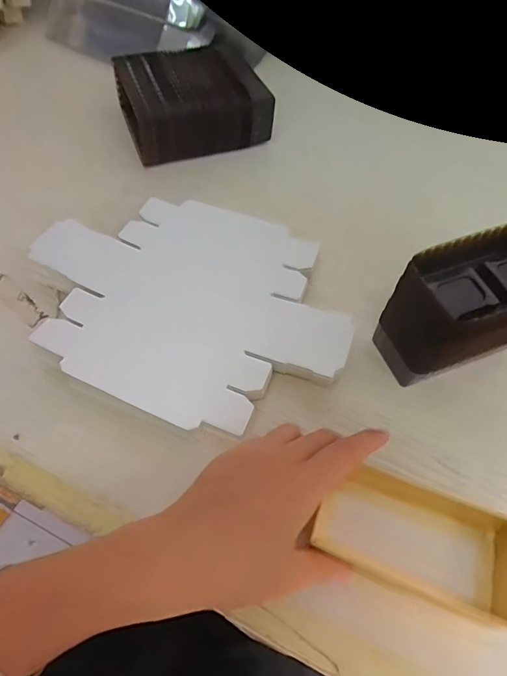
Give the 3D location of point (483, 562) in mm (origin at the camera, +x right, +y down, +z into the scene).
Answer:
(140, 137, 278)

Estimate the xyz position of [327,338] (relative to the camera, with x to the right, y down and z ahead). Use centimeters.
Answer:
(5.4, 0.1, 33.3)

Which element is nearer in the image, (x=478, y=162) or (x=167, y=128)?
(x=167, y=128)

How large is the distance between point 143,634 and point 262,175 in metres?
0.428

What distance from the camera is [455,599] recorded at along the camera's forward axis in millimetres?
269

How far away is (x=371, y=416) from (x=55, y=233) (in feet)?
0.922

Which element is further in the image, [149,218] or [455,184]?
[455,184]

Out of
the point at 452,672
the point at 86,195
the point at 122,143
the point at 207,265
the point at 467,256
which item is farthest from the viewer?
the point at 122,143

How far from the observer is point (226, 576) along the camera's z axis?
0.738 ft

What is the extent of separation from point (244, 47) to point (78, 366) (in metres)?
0.462

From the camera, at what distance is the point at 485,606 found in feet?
0.874

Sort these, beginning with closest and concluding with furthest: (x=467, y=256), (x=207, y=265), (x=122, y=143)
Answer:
(x=467, y=256)
(x=207, y=265)
(x=122, y=143)

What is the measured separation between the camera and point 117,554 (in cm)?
22.2

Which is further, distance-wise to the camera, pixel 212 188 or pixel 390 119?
pixel 390 119

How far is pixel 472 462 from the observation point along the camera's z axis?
0.321 metres

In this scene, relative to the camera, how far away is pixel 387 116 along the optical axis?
1.673 feet

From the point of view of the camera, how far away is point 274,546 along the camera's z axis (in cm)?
23.5

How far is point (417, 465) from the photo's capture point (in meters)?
0.317

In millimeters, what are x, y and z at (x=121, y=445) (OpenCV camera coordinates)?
(-87, 71, 301)

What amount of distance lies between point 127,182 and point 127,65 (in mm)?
121

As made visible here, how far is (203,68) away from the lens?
0.455m

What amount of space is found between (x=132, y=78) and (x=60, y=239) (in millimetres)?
198

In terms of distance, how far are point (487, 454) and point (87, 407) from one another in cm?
28.2
